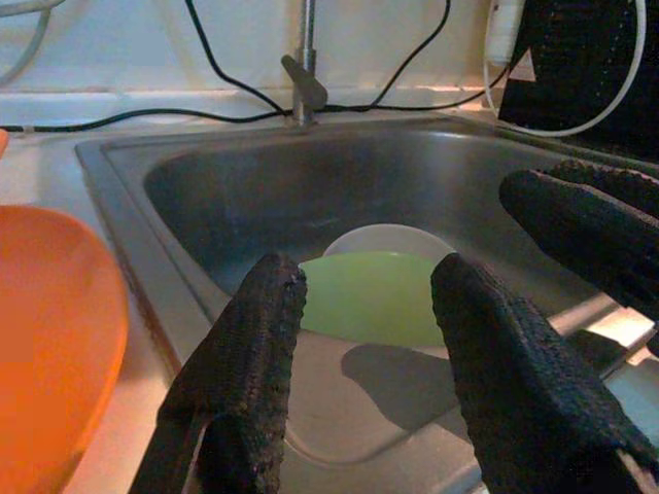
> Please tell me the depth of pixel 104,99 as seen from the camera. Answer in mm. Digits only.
443
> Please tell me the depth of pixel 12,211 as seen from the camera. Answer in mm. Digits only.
206
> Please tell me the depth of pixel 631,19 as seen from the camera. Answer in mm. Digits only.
465
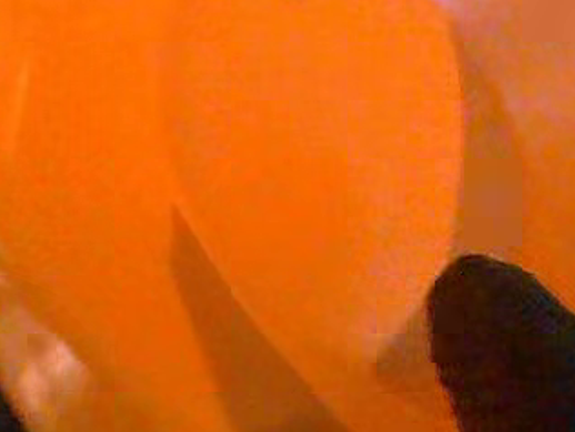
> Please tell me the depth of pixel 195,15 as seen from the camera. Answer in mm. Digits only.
130
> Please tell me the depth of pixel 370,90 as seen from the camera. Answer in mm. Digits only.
146
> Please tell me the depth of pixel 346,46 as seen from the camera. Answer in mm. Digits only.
147
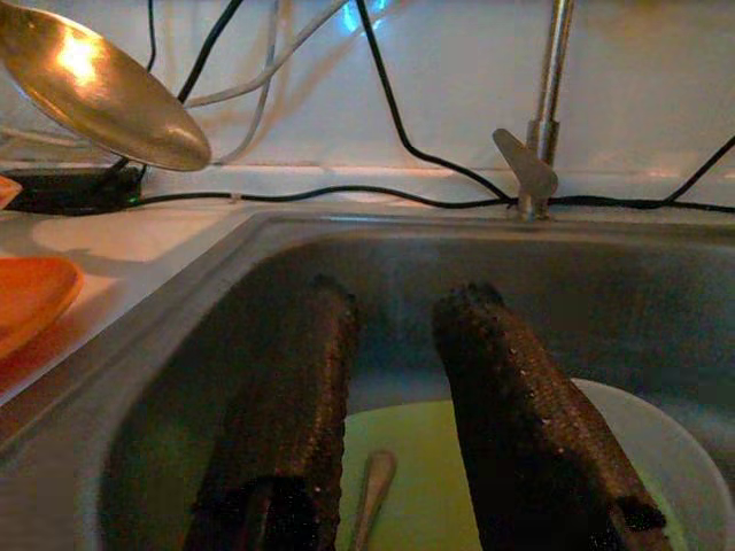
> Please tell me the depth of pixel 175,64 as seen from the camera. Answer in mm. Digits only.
465
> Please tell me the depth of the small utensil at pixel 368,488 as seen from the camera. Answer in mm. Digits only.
302
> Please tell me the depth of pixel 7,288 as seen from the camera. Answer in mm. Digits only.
229
